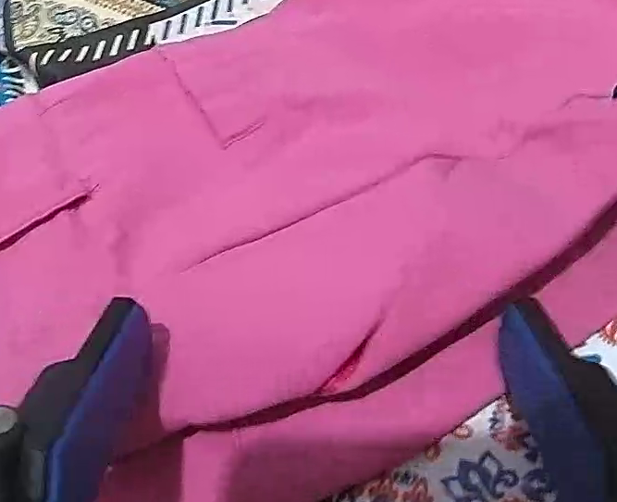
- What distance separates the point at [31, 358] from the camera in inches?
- 5.2 in
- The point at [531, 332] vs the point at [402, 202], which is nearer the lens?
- the point at [531, 332]
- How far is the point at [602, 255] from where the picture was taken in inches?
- 5.5 in
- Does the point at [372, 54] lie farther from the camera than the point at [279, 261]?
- yes
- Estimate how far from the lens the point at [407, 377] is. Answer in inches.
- 4.9 in
